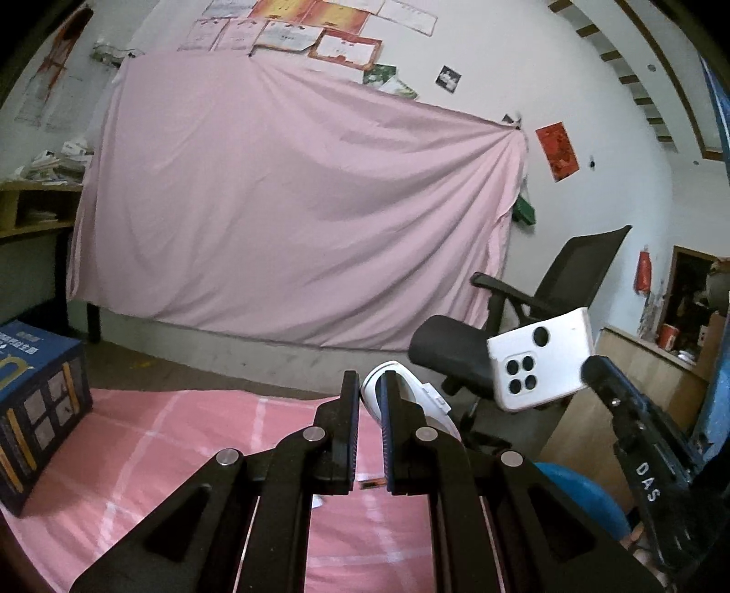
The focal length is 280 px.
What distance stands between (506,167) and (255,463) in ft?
4.37

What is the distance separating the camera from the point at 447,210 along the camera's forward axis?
104.1cm

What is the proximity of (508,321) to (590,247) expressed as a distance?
71.1 centimetres

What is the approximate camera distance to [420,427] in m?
0.08

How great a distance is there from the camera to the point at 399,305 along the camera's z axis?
1099 millimetres

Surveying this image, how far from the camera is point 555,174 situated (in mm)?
1148

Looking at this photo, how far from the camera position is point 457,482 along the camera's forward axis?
0.176 ft

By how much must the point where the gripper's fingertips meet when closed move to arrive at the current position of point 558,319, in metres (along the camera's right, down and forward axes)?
(0.124, -0.027, 0.020)

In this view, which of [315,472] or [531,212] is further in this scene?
[531,212]

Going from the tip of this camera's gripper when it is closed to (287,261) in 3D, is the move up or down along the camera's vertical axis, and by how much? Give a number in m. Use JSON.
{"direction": "up", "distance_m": 0.198}

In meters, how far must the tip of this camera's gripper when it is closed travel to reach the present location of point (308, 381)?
1.10

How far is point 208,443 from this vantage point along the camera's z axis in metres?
0.21

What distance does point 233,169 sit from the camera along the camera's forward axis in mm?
826

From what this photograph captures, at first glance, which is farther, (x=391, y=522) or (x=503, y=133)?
(x=503, y=133)

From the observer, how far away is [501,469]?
5.8cm

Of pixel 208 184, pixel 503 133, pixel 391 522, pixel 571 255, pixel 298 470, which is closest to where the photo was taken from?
pixel 298 470

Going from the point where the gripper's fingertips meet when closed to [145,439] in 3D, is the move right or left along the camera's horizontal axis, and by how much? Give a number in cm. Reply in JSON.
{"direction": "left", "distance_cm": 19.6}

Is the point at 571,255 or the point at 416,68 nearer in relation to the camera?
the point at 571,255

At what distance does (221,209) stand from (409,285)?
0.77 meters

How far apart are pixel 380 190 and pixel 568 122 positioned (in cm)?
137.7

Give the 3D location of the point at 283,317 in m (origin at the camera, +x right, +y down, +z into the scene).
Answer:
(-0.310, 0.039, 1.019)

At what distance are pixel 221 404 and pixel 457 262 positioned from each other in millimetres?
1027

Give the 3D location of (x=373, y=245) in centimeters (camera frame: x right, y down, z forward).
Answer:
(2.7, -22.9, 102.5)

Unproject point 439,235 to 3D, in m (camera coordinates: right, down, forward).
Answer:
(0.287, -0.284, 1.054)

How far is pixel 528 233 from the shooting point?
1190mm

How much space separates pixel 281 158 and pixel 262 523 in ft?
3.41

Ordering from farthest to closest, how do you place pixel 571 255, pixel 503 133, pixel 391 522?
pixel 503 133
pixel 571 255
pixel 391 522
